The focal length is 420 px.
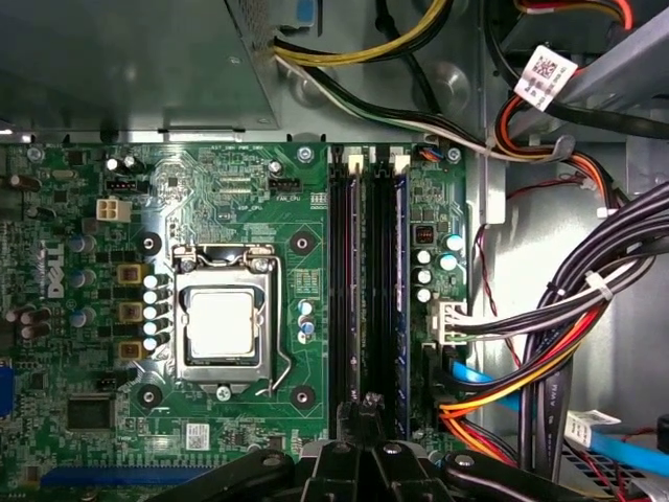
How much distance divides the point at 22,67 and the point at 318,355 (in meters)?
0.163

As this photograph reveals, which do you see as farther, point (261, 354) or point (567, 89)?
point (261, 354)

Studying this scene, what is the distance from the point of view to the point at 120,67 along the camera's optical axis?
0.142 m

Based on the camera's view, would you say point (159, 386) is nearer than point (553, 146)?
No

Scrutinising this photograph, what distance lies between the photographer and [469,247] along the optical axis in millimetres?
213

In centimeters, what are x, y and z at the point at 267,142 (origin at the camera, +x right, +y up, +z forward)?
(-3.2, 5.6, 20.4)

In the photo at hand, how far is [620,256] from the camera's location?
0.150 m

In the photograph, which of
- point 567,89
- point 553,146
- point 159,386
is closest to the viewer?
point 567,89

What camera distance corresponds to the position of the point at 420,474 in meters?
0.096

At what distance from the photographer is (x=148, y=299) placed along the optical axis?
0.640 feet

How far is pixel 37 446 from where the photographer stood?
201 millimetres

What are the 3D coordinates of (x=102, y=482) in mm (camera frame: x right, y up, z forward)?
(-107, -105, 191)

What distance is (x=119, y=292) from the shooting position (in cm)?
20.1

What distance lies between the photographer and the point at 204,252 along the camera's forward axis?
201 mm

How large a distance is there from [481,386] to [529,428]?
0.022 m

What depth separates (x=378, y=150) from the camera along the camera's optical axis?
0.197 m

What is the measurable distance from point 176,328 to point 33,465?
99 millimetres

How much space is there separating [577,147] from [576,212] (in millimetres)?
37

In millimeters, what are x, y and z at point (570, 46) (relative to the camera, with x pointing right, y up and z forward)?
(117, 104, 202)

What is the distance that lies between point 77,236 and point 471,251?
195mm

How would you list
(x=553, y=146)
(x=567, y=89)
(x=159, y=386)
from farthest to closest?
(x=159, y=386) → (x=553, y=146) → (x=567, y=89)

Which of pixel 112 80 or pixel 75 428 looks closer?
pixel 112 80

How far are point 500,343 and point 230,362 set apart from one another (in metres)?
0.137
